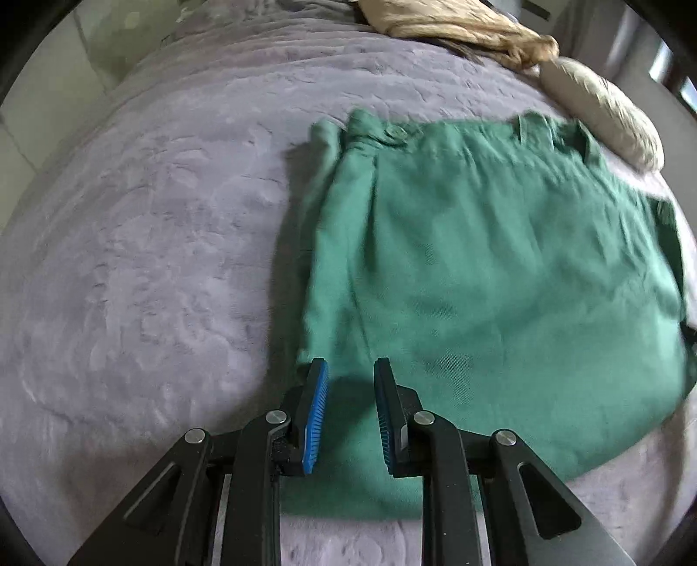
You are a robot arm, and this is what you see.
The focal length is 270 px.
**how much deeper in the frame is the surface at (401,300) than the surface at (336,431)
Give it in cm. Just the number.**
2.0

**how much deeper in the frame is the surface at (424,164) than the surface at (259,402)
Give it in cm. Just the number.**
5.0

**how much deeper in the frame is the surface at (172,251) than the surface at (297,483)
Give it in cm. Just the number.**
3.8

